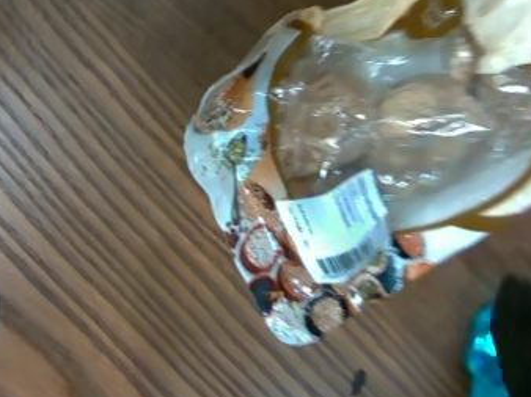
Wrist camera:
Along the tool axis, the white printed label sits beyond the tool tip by 3.4 inches.
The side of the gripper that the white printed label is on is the right.
